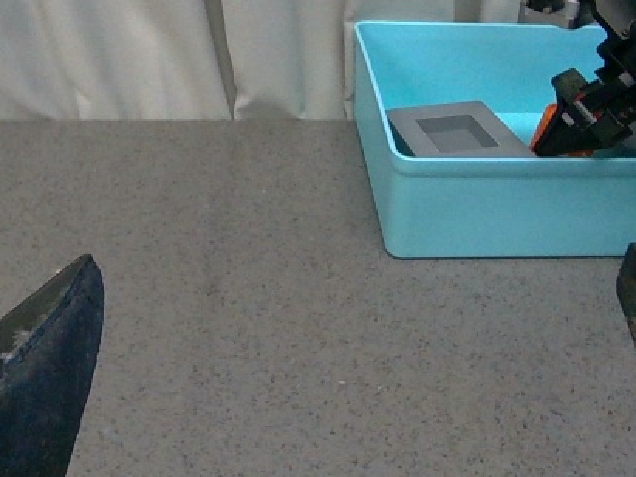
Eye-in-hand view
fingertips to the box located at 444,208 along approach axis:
29.0 centimetres.
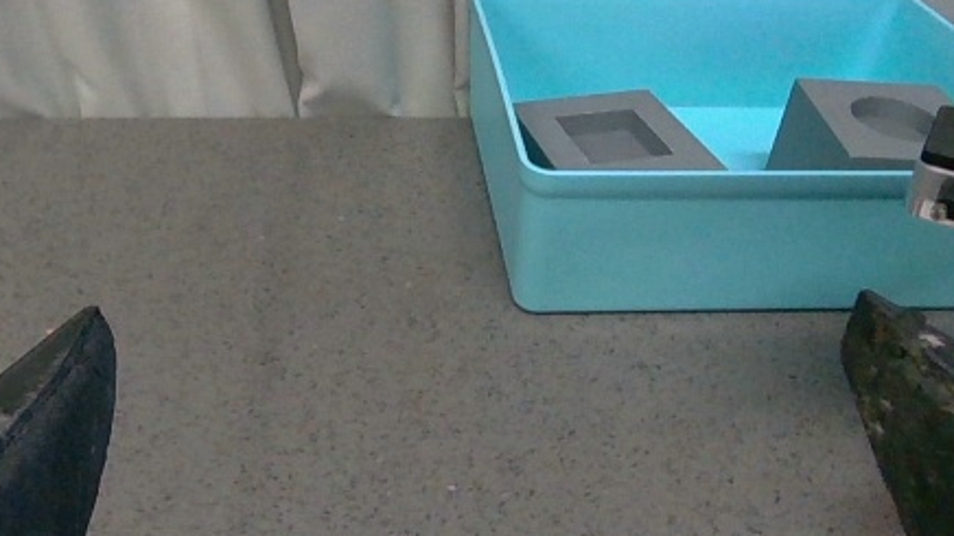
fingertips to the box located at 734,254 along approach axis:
29.5 centimetres.
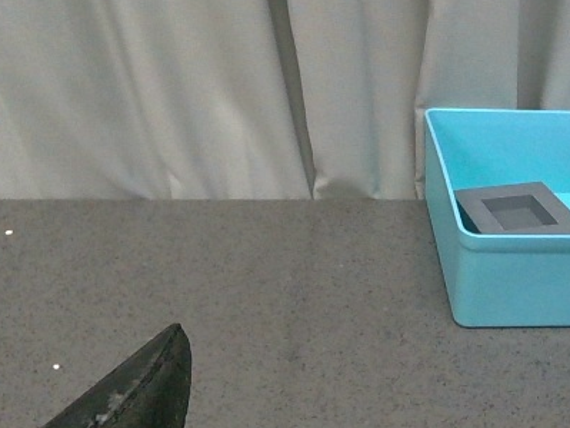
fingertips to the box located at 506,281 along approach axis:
29.0 centimetres.
